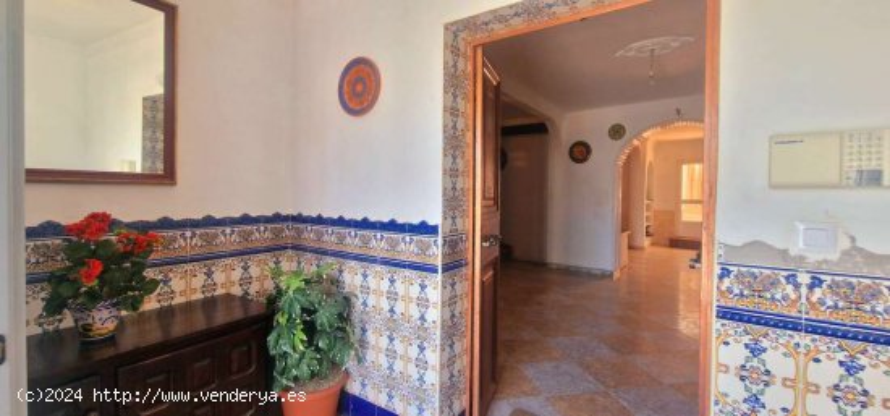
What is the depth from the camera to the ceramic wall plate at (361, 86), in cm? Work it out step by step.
Opposite edges: (359, 56), (359, 116)
Physical size across the view ≈ 32.1 cm
Size in pixels = 116 − 56 = 60 px
Focal length ≈ 370 px
Depth = focal length × physical size ÷ size in pixels = 370 × 32.1 ÷ 60 = 197.9 cm
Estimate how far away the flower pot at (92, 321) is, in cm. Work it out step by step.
Opposite edges: (70, 312), (121, 312)
Physical size across the view ≈ 18.3 cm
Size in pixels = 121 − 70 = 51 px
Depth = focal length × physical size ÷ size in pixels = 370 × 18.3 ÷ 51 = 132.8 cm
